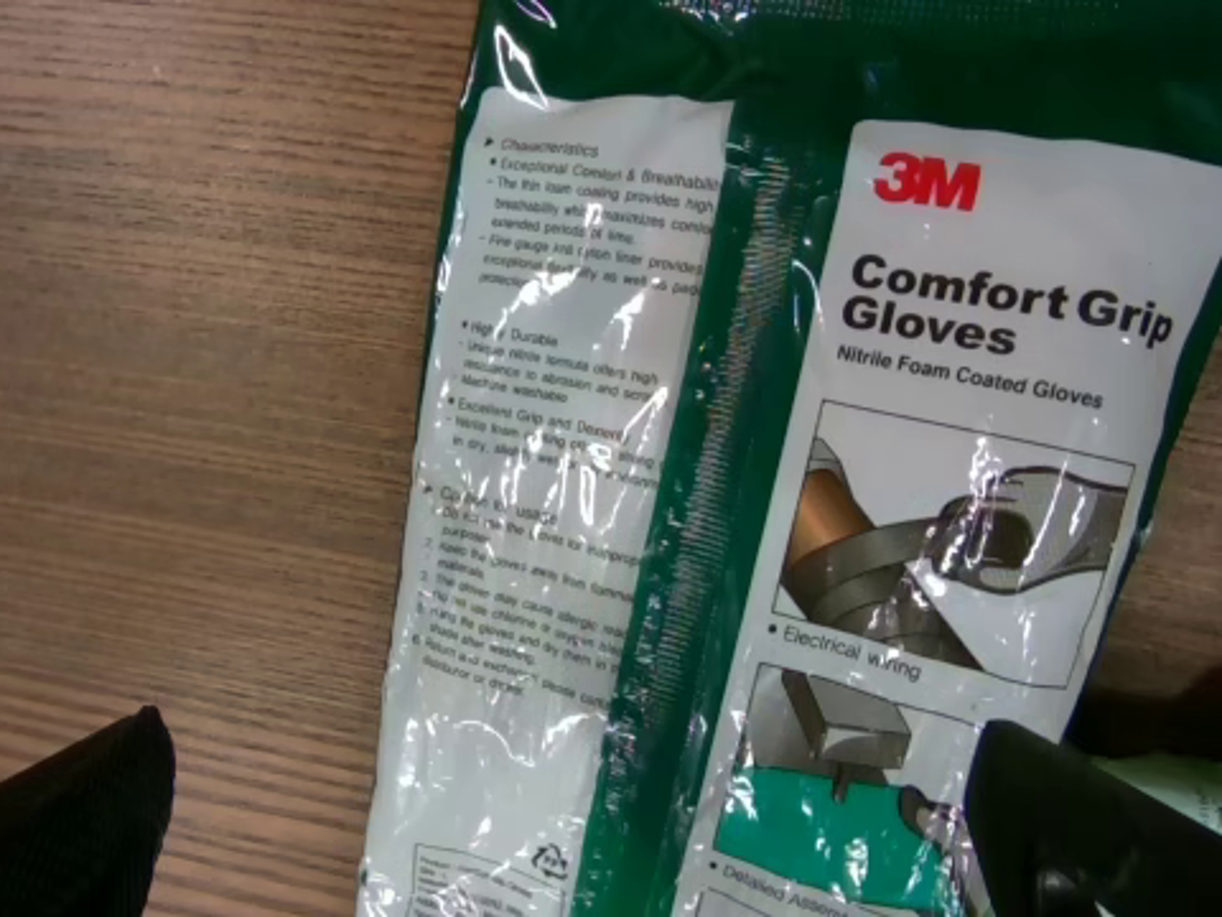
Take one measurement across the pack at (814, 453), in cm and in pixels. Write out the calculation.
True size ~ 12.9 cm
Edges: (421, 406), (1154, 495)
Size in the image = sqrt((1154 - 421)**2 + (495 - 406)**2) = 738 px
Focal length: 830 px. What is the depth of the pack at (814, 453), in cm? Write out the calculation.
Depth = focal length * true size / size in the image = 830 * 12.9 / 738 = 14.5 cm
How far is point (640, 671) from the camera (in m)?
0.156
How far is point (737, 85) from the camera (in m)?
0.144
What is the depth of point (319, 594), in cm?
18.7
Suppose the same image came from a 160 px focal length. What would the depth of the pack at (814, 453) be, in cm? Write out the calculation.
Depth = focal length * true size / size in the image = 160 * 12.9 / 738 = 2.8 cm
